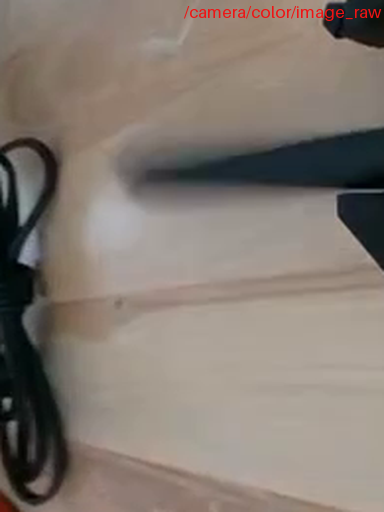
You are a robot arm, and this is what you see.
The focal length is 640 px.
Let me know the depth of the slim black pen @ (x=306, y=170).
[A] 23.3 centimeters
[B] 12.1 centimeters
[B] 12.1 centimeters
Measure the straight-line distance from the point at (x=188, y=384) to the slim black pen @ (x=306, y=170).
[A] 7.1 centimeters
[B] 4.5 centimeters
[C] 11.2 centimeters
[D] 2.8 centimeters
[A] 7.1 centimeters
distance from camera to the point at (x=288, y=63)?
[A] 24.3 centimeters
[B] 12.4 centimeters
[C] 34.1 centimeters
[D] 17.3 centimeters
[B] 12.4 centimeters
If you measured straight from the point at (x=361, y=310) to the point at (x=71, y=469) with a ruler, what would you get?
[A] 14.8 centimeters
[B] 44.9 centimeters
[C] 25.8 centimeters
[A] 14.8 centimeters
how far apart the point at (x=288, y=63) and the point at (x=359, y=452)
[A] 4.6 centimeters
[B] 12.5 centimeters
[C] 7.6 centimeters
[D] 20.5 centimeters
[C] 7.6 centimeters
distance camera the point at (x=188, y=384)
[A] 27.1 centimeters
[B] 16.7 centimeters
[B] 16.7 centimeters
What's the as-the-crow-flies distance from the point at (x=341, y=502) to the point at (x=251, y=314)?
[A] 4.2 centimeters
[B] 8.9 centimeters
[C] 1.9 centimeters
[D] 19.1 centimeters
[A] 4.2 centimeters
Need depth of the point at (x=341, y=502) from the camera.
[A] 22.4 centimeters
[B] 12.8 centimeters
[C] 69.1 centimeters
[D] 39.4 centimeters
[B] 12.8 centimeters
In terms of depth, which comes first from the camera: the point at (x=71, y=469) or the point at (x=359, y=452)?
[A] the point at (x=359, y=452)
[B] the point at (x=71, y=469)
[A] the point at (x=359, y=452)
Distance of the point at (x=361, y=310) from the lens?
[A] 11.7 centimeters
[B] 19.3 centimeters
[A] 11.7 centimeters
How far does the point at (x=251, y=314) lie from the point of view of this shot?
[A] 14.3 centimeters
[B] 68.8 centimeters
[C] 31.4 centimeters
[A] 14.3 centimeters
